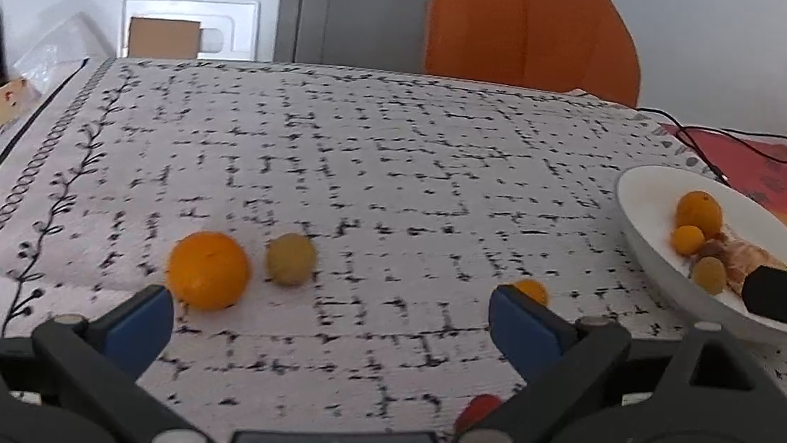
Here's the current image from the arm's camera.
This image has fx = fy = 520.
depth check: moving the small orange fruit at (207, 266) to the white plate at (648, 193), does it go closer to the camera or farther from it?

Farther.

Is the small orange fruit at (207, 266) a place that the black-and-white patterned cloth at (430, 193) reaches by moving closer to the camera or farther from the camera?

Closer.

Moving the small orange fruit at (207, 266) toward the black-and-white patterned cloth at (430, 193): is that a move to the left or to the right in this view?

Right.

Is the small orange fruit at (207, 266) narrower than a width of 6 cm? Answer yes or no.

Yes.

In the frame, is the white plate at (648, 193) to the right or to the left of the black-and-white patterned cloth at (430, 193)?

Right.

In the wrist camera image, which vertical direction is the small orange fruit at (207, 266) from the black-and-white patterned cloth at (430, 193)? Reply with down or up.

Down.

